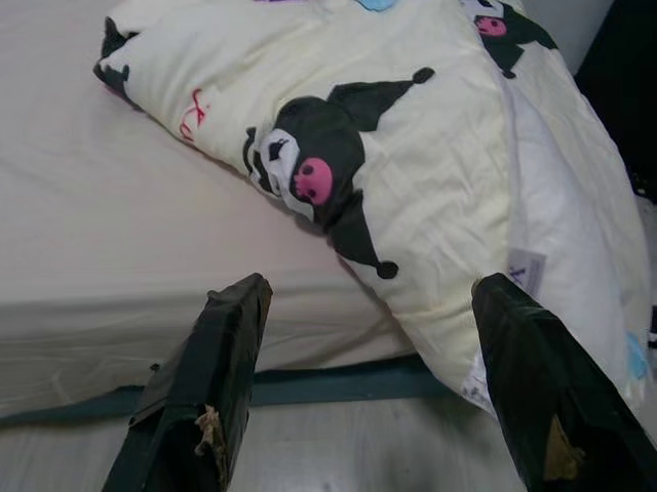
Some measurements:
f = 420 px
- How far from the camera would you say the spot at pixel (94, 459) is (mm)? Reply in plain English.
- In camera coordinates, the spot at pixel (94, 459) has a depth of 705 mm.
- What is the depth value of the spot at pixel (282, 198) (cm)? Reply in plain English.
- The camera sees the spot at pixel (282, 198) at a depth of 39.4 cm.
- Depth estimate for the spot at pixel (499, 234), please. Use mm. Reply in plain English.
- The spot at pixel (499, 234) is at a depth of 303 mm.
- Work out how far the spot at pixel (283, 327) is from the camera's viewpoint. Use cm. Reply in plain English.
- Relative to the camera, the spot at pixel (283, 327) sits at a depth of 42.9 cm.
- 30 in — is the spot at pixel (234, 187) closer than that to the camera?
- yes
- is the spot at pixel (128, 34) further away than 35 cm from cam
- yes
